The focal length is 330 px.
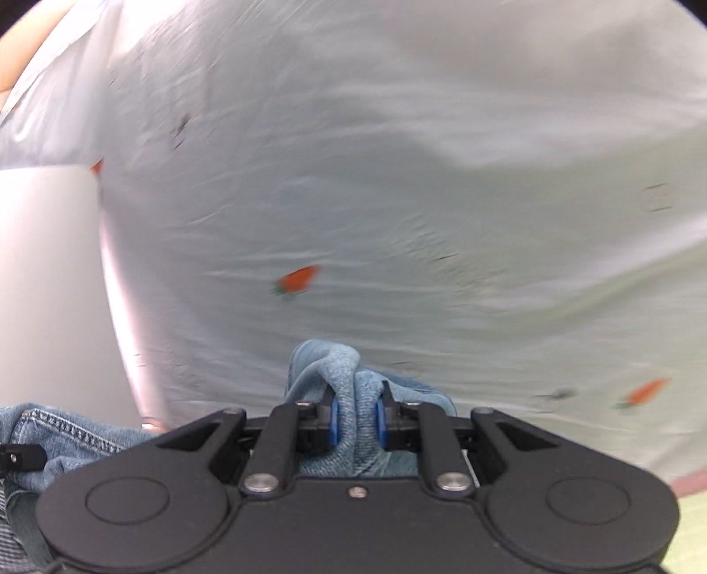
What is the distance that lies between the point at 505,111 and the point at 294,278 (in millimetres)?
322

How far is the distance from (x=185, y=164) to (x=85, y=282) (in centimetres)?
28.8

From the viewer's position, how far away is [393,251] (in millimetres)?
367

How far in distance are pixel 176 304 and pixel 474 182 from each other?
1.663 feet

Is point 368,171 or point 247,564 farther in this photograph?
point 368,171

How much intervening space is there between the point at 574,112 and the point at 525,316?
23.8 centimetres

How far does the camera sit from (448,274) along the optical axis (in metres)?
0.36

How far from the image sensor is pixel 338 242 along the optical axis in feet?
1.25

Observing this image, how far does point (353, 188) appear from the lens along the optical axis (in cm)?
34.8

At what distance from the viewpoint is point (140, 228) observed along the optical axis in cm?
46.5

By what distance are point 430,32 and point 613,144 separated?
22.9 centimetres

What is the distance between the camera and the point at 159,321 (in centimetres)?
53.6

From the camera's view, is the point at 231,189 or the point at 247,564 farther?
the point at 231,189

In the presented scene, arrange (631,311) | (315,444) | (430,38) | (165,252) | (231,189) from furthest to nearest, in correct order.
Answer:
1. (165,252)
2. (231,189)
3. (631,311)
4. (430,38)
5. (315,444)

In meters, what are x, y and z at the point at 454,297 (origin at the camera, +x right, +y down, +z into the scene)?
(0.105, -0.009, 0.368)

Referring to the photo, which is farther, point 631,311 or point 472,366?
point 472,366

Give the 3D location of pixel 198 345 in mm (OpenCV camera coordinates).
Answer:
(-292, 71, 535)

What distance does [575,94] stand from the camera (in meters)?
0.24

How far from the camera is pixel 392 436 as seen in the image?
91mm

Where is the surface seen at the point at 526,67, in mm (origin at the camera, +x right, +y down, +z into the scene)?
(171, -248, 243)

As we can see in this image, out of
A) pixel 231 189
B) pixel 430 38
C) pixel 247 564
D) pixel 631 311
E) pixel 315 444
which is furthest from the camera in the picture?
pixel 231 189

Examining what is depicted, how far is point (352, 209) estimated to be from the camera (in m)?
0.36

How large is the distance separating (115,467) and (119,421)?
0.64 metres
